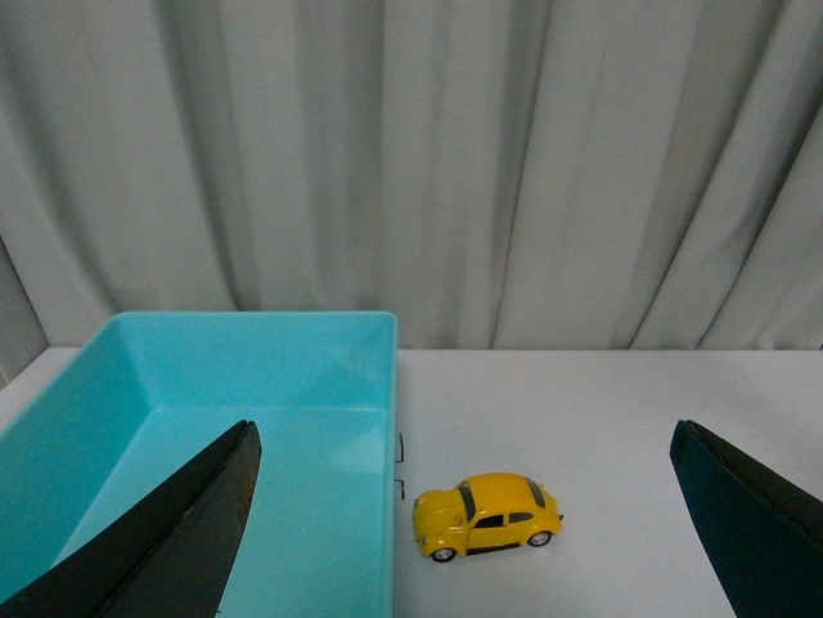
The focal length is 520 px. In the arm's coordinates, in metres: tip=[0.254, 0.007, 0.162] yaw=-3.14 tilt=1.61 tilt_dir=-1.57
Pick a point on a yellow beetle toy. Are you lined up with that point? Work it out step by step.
Yellow beetle toy: pixel (486, 515)
Going straight down, the gripper lands: below the picture
Offset right in the picture ~ 0.047 m
Offset up in the picture ~ 0.162 m
Picture right, in the arm's axes = (cos(yaw), sin(yaw)) = (cos(-3.14), sin(-3.14)) = (-1.000, -0.002)
Picture up, in the arm's axes = (-sin(yaw), cos(yaw)) = (0.002, -1.000)
Move = offset right * picture right + offset up * picture up = 0.047 * (-1.000, -0.002) + 0.162 * (0.002, -1.000) = (-0.047, -0.162) m
Goal = tip + move = (0.254, 0.007) + (-0.047, -0.162) = (0.207, -0.155) m
Length of the move = sqrt((-0.047)**2 + (-0.162)**2) = 0.169 m
Lined up (within 0.02 m)? 0.169 >= 0.02, so no
